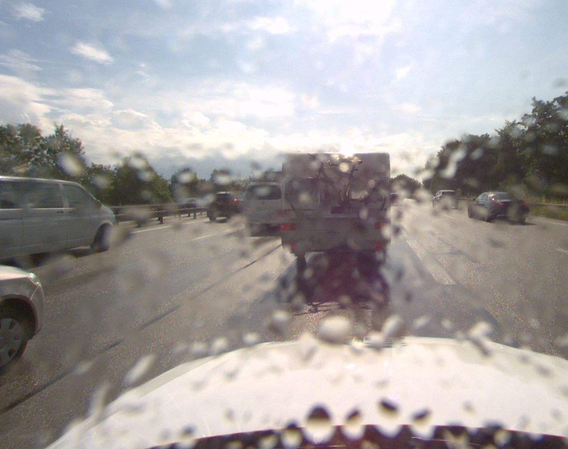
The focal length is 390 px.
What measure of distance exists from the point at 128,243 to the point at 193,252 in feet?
11.1

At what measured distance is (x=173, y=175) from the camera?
83.5 meters

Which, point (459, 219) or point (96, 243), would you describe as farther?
point (459, 219)

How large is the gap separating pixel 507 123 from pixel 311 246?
148 ft

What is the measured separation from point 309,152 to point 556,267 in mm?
5327

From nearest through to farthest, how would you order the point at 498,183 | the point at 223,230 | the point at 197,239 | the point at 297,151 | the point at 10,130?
the point at 297,151, the point at 197,239, the point at 223,230, the point at 498,183, the point at 10,130

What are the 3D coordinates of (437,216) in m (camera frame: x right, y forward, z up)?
(9.52, 22.68, 0.46)

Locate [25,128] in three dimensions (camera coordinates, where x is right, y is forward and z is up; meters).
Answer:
(-28.12, 50.46, 11.00)

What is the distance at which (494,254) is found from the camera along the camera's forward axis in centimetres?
834

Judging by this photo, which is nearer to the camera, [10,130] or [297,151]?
[297,151]

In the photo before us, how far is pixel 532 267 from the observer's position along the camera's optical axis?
678cm

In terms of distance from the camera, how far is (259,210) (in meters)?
15.9

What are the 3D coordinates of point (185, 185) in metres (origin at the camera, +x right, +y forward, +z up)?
(-18.66, 83.81, 7.87)

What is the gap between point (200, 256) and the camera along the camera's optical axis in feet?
33.9

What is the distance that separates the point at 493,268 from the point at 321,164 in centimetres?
383

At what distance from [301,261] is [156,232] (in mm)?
11537

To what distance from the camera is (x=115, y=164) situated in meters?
74.8

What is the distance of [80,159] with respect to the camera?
178 ft

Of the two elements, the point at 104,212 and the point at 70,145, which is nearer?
the point at 104,212

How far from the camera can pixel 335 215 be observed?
7.05 metres

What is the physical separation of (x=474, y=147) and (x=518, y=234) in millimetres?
37259

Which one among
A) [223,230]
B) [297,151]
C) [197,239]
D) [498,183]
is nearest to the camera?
[297,151]

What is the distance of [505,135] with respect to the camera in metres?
40.9
